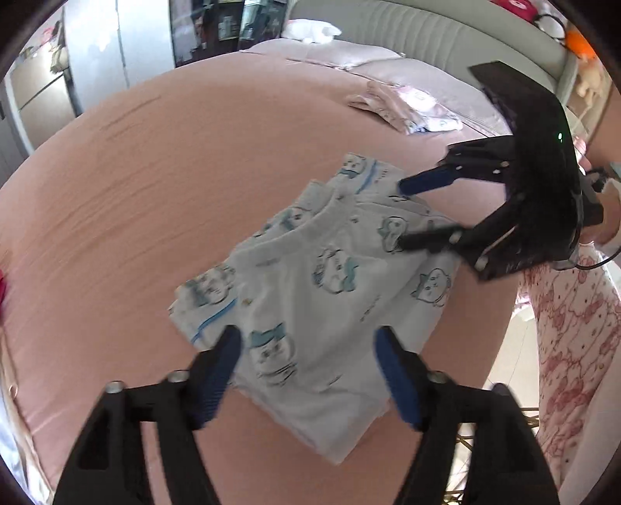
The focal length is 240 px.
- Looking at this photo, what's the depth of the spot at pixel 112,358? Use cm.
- 6.8 cm.
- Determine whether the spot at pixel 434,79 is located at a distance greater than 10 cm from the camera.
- Yes.
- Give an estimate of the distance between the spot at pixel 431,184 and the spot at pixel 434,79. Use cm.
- 29.7 cm.
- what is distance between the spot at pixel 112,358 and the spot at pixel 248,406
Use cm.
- 6.3 cm.
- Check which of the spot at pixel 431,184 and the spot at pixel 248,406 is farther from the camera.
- The spot at pixel 431,184.
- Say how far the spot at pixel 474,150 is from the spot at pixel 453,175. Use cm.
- 1.6 cm.
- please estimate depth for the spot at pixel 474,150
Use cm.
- 7.2 cm.
